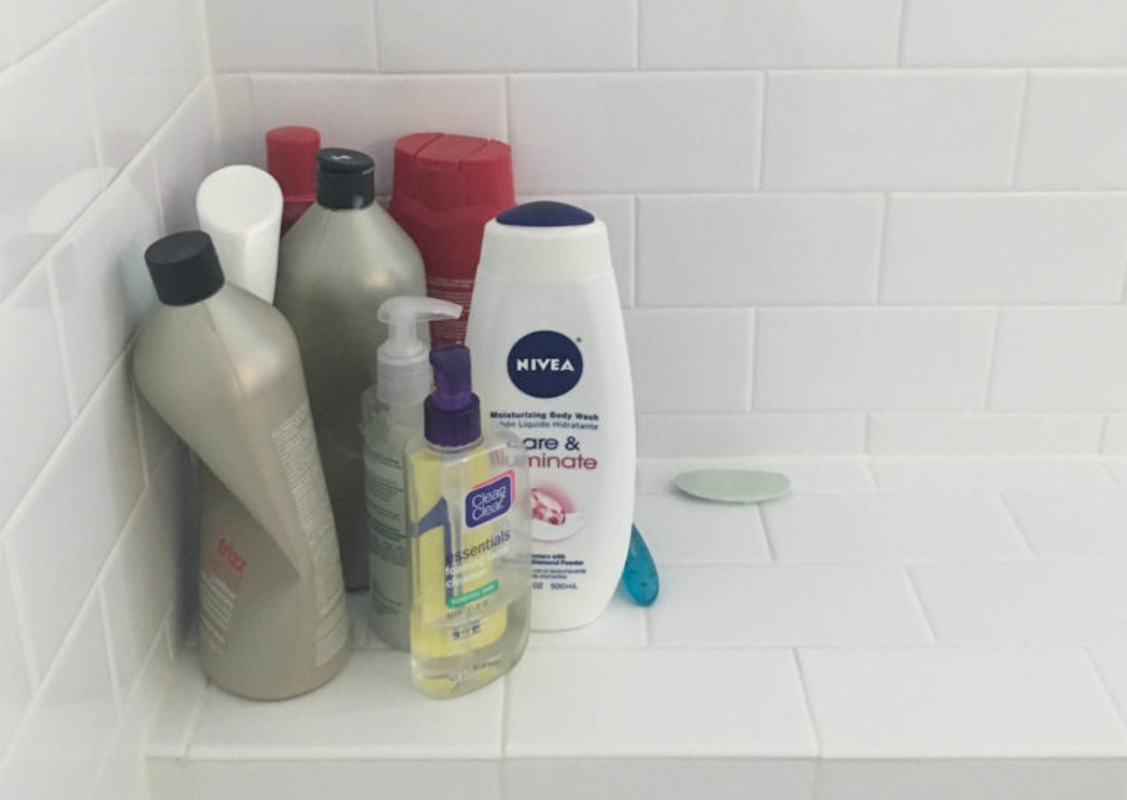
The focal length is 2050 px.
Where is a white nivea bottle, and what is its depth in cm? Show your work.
Position in the image: (561, 396)
Edge pixels: (537, 202), (587, 622)
Apparent size = √((587 - 537)² + (622 - 202)²) = 423 px
True size ≈ 22.0 cm
Depth = focal length × true size / apparent size = 2050 × 22.0 / 423 = 106.6 cm
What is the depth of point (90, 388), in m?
0.952
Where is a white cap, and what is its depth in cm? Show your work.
Position in the image: (243, 224)
Edge pixels: (228, 166), (267, 302)
Apparent size = √((267 - 228)² + (302 - 166)²) = 141 px
True size ≈ 7.1 cm
Depth = focal length × true size / apparent size = 2050 × 7.1 / 141 = 103.2 cm
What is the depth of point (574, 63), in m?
1.160
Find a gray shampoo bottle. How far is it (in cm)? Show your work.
Position in the image: (244, 474)
Edge pixels: (187, 231), (293, 694)
Apparent size = √((293 - 187)² + (694 - 231)²) = 475 px
True size ≈ 23.3 cm
Depth = focal length × true size / apparent size = 2050 × 23.3 / 475 = 100.6 cm
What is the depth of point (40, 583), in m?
0.898
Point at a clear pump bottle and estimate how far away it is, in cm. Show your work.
Position in the image: (387, 453)
Edge pixels: (381, 638), (408, 297)
Apparent size = √((408 - 381)² + (638 - 297)²) = 342 px
True size ≈ 17.7 cm
Depth = focal length × true size / apparent size = 2050 × 17.7 / 342 = 106.1 cm
